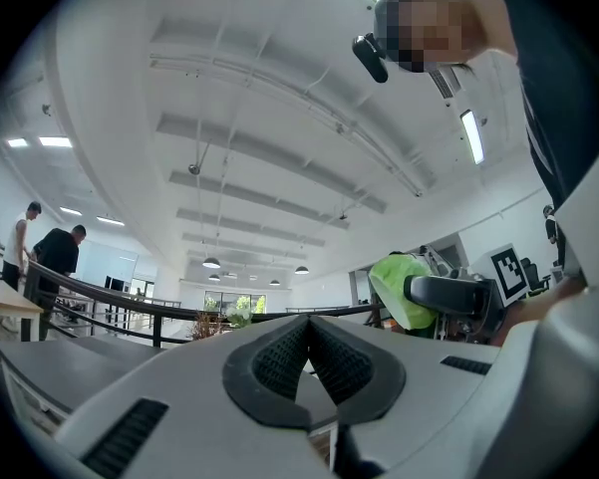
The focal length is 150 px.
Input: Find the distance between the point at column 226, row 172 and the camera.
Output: Approximately 3211 mm.
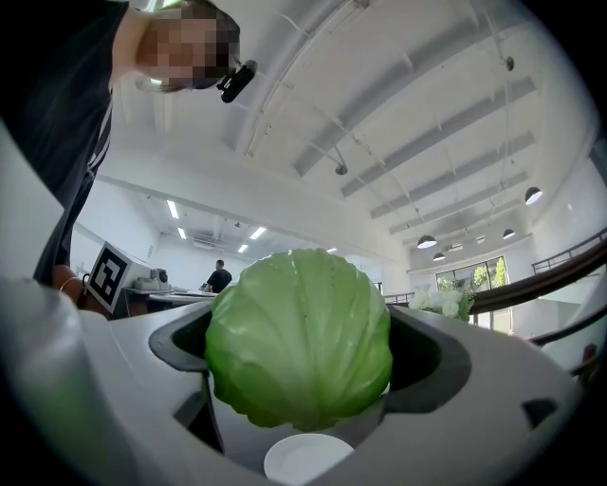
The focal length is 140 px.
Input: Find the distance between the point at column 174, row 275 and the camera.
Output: Approximately 5182 mm.
